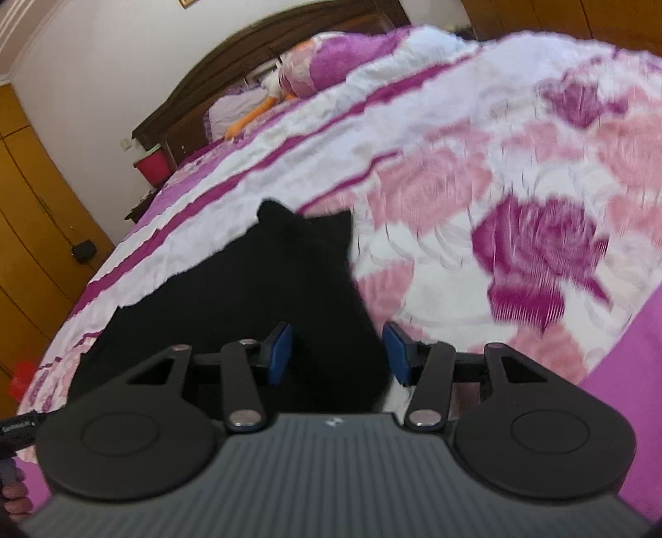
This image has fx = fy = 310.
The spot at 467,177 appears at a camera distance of 22 cm.
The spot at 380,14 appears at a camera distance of 157 cm.
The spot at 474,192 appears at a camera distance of 21 cm.
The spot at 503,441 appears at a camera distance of 4 cm.
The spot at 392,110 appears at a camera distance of 41 cm.
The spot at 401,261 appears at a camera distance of 19 cm.
